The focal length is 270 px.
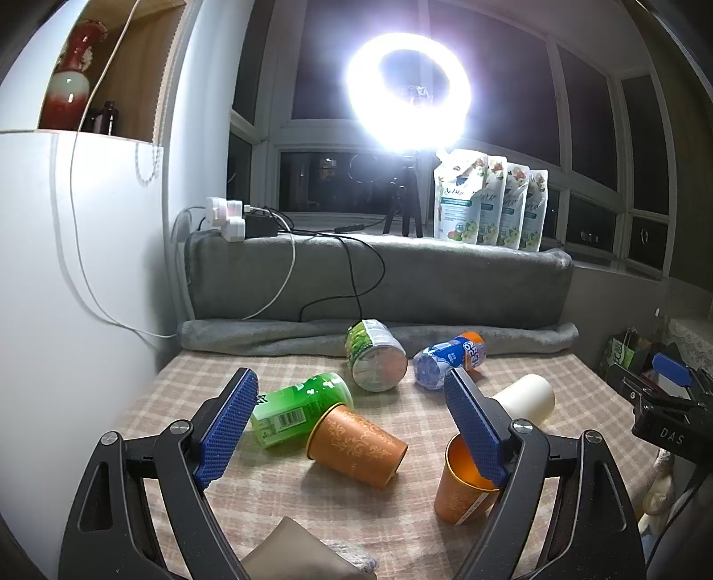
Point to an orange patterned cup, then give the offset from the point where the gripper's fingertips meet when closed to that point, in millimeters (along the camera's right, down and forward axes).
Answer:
[359,444], offset (8, 101, 97)

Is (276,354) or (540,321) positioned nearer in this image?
(276,354)

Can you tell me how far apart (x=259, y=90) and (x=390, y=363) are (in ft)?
4.083

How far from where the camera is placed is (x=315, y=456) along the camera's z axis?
237 mm

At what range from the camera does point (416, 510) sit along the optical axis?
0.201 metres

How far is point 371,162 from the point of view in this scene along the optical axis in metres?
1.150

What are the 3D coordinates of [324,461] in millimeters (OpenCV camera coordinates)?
(-26, 163, 235)

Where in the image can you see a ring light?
[408,89]

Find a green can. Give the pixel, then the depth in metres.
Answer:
[299, 408], 0.275 metres

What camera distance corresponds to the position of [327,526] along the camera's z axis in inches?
7.21

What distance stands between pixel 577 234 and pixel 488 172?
128.0 cm

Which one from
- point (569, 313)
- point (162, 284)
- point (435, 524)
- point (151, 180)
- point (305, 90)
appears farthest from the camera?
point (305, 90)

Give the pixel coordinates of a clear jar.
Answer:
(377, 362)

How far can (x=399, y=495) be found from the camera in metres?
0.219

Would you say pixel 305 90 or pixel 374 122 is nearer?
pixel 374 122

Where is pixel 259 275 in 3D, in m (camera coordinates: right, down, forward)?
(-0.165, -0.039, 0.474)

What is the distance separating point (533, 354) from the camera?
1.568 ft

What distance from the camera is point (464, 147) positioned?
3.553 ft

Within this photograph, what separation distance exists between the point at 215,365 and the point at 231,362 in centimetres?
3.0

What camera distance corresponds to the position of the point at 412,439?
299 mm

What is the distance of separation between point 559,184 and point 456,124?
3.844ft
